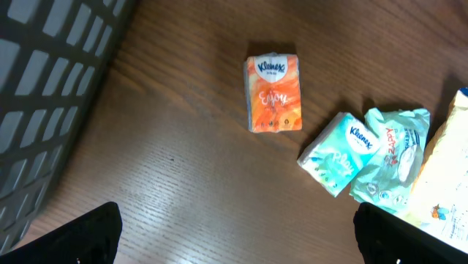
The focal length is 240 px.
Relative to where the hand is now, is the orange Kleenex pack at pixel (272, 69) left or right? Use a full sentence.

With respect to the fingers, the orange Kleenex pack at pixel (272, 69) is located on the right.

If the gripper were to line up with the teal packet at pixel (345, 146), would it shift left or right? Use a full sentence.

Measured against the claw, the teal packet at pixel (345, 146) lies right.

What advance is still needed to bring the fingertips level with the orange Kleenex pack at pixel (272, 69), in inches? Use a full sentence.

Along the gripper's pointing direction, the orange Kleenex pack at pixel (272, 69) lies ahead of the fingertips by 6 in.

How deep is the teal packet at pixel (345, 146) relative to the fingertips, in the gripper's pointing direction, in inches? Use a full sentence.

The axial distance from the jaws to the teal packet at pixel (345, 146) is 5 in.

